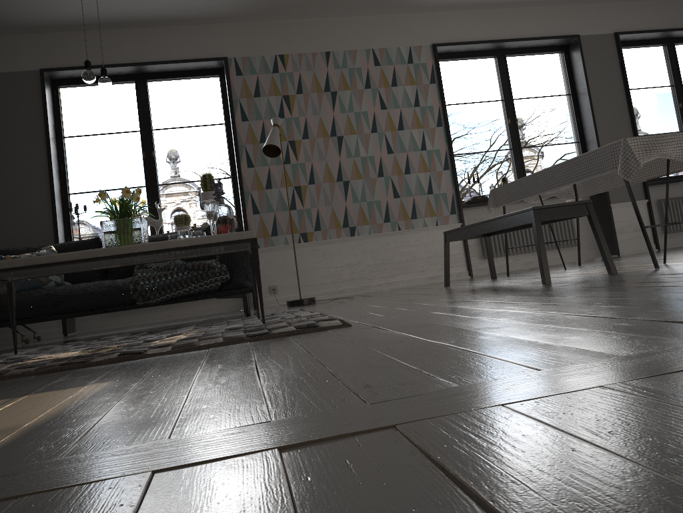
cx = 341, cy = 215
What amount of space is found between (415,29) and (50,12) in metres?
3.71

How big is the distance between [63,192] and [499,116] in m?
38.0

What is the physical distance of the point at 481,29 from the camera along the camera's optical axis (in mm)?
6758

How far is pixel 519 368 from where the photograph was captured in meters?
1.08

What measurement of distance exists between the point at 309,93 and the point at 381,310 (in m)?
3.71

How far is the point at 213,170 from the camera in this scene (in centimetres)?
3679

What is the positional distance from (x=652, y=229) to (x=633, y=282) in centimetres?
471

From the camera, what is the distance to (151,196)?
6.08m

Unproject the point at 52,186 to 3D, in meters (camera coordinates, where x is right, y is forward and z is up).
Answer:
(-2.79, 5.70, 0.29)

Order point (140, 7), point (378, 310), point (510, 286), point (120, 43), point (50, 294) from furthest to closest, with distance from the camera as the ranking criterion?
point (120, 43) > point (140, 7) > point (50, 294) > point (510, 286) > point (378, 310)

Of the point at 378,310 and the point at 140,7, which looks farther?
the point at 140,7

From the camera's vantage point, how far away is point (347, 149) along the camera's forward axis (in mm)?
6303

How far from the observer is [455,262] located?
20.8 feet

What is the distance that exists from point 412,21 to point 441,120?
1175 millimetres

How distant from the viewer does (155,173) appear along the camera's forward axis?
6.11 meters

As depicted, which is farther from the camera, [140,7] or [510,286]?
[140,7]

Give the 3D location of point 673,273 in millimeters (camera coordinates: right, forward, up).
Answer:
(1621, 2884, -280)

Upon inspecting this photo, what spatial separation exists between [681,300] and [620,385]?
3.62 ft

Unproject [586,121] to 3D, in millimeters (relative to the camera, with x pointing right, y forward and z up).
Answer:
(2885, 6946, 1107)

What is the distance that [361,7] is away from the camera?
630 centimetres

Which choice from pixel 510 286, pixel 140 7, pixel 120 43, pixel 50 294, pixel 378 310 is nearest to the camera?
pixel 378 310

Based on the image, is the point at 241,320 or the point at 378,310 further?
the point at 241,320

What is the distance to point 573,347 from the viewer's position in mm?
1218
